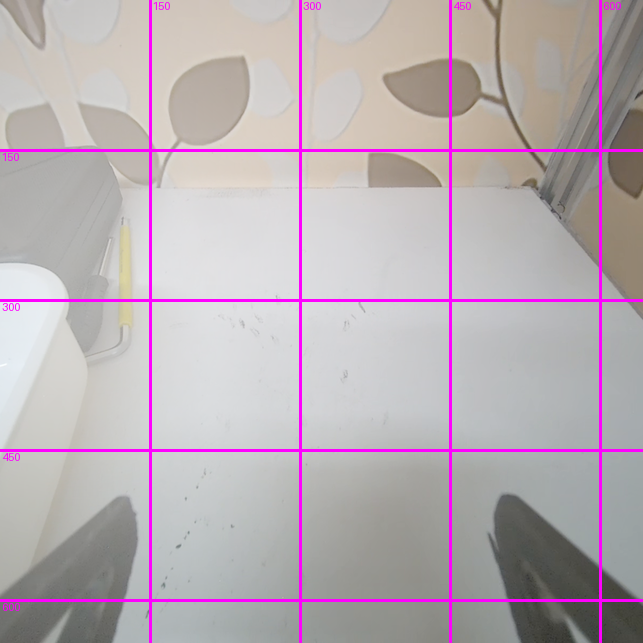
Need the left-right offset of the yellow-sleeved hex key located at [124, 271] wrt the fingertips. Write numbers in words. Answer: left by sixteen centimetres
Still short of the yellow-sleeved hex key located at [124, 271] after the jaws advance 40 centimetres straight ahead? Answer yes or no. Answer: no
